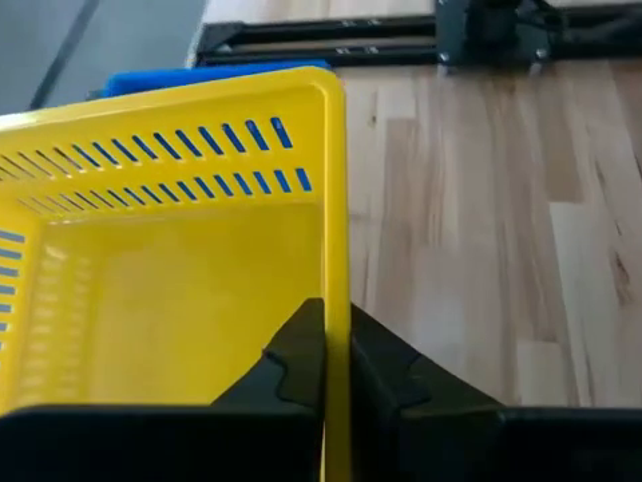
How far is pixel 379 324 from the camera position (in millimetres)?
89

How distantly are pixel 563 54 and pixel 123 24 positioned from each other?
2322 mm

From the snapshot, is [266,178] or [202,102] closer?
[202,102]

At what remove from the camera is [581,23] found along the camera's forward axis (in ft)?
1.78

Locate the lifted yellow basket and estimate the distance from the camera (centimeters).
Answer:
[106, 255], 18.9 centimeters

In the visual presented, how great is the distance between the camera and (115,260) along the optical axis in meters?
0.19

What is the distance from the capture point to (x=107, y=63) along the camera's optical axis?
6.780ft

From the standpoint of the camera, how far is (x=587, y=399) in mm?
367

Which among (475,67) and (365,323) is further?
(475,67)

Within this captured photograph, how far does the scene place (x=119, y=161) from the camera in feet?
0.51

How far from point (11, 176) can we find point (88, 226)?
0.04 m

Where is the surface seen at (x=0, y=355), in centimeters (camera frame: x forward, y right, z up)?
(17.8, -14.0, -5.0)

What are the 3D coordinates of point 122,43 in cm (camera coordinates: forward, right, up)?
(213.4, -100.9, 100.1)

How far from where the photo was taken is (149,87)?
0.30 m

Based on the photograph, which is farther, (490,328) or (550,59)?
(550,59)

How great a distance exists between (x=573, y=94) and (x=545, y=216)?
0.18m

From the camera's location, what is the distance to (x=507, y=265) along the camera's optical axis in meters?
0.43

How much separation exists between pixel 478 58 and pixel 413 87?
0.08 meters
